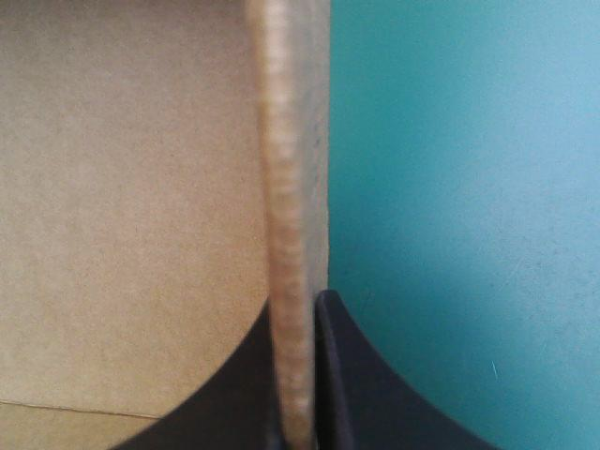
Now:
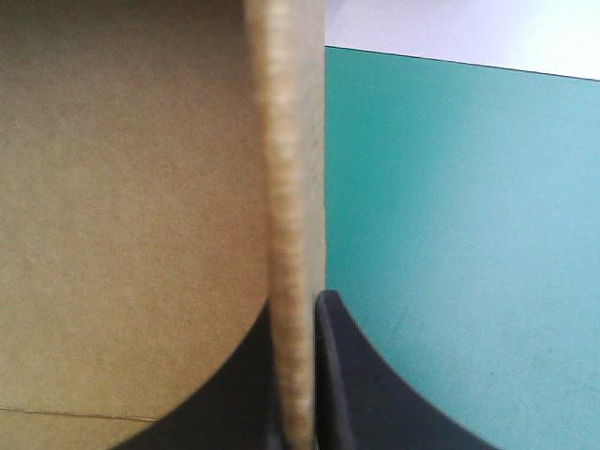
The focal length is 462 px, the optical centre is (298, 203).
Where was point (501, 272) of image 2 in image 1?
[495, 177]
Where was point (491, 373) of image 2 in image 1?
[489, 289]
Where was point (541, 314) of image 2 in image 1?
[542, 217]
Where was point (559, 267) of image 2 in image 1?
[561, 161]
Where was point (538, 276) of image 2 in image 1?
[537, 175]
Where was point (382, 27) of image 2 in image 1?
out of view
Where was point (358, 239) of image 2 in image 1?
[340, 166]
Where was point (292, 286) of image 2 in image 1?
moved
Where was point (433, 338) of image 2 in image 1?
[425, 260]
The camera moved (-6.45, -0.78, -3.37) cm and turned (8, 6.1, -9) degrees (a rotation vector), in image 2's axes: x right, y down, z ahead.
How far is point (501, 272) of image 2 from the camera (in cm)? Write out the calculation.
In image 1: (495, 177)
Lens distortion: small
Corrected for the turn = (495, 177) rotated by (-8, -6.1, 9) degrees = (437, 268)
Disparity in x = 437 - 501 = -64 px
Pixels from centre = 437 - 298 = 139 px
Depth = (focal length * move right - pixels from centre * move ahead) / disparity = (462 * (-6.45) - 139 * (-3.37)) / (-64) = (-2979.9 - (-468.43)) / (-64) = -2511.47 / (-64) = 39.2 cm
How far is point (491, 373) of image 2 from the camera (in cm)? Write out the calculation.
In image 1: (489, 289)
Lens distortion: small
Corrected for the turn = (489, 289) rotated by (-8, -6.1, 9) degrees = (419, 379)
Disparity in x = 419 - 491 = -72 px
Pixels from centre = 419 - 298 = 121 px
Depth = (focal length * move right - pixels from centre * move ahead) / disparity = (462 * (-6.45) - 121 * (-3.37)) / (-72) = (-2979.9 - (-407.77)) / (-72) = -2572.13 / (-72) = 35.7 cm
